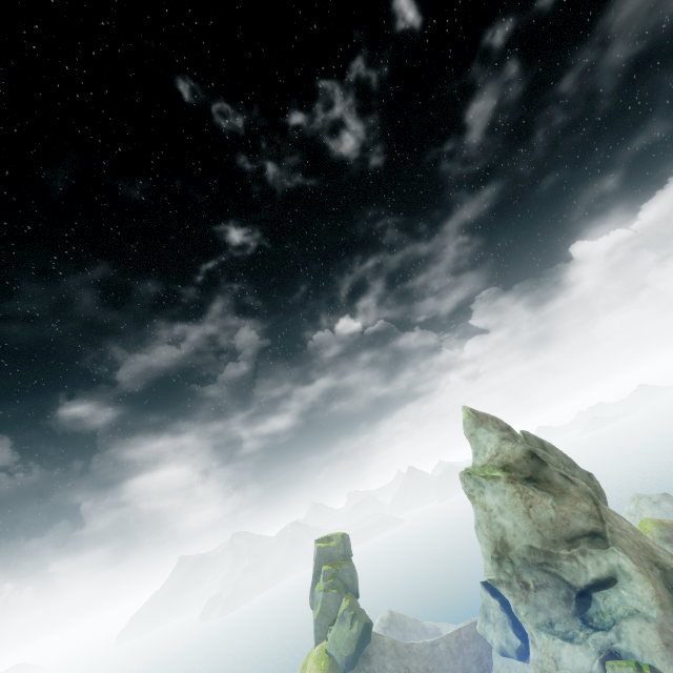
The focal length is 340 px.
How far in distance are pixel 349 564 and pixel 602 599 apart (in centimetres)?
4042

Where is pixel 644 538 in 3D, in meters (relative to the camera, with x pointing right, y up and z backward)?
(28.41, -18.70, -31.08)

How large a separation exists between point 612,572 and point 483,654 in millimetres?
30713

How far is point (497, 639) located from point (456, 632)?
33.7 feet

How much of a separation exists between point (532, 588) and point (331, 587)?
122 feet

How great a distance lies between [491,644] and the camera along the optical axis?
45.6 metres

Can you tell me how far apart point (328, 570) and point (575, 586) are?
41338mm

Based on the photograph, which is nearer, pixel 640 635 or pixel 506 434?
pixel 640 635

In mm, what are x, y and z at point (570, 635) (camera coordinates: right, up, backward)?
(20077, -25672, -28875)

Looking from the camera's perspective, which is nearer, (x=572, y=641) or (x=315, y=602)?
(x=572, y=641)

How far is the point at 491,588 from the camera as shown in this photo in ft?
160

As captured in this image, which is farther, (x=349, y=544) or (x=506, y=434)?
(x=349, y=544)

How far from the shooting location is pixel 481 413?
43.8m

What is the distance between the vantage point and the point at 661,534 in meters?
47.4

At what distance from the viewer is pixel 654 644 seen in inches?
971

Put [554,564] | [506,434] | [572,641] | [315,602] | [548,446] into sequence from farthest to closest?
[315,602] → [548,446] → [506,434] → [554,564] → [572,641]

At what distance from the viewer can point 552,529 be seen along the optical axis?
32344mm

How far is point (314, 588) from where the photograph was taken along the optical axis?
60188 millimetres

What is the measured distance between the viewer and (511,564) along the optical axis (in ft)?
111

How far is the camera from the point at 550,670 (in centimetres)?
2798

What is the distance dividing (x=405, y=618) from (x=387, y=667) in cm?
2381

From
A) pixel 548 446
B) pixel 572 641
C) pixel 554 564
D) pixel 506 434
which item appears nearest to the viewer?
pixel 572 641

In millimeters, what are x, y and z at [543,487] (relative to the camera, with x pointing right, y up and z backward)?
(21569, -15751, -35125)
